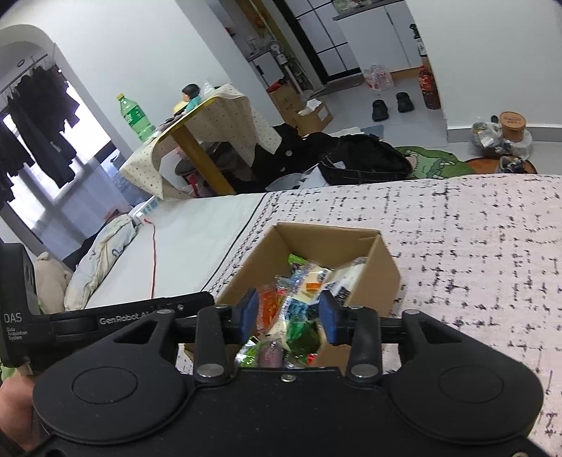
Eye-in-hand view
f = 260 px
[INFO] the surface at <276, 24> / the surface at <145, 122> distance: 258.2 cm
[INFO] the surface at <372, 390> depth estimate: 4.9 cm
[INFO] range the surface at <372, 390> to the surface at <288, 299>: 26.4 cm
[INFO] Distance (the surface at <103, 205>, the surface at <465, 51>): 324.7 cm
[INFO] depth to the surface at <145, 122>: 85.5 cm
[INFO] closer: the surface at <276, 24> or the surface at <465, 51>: the surface at <465, 51>
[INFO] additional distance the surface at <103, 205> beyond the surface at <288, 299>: 202.7 cm
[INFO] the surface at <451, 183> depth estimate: 33.8 cm
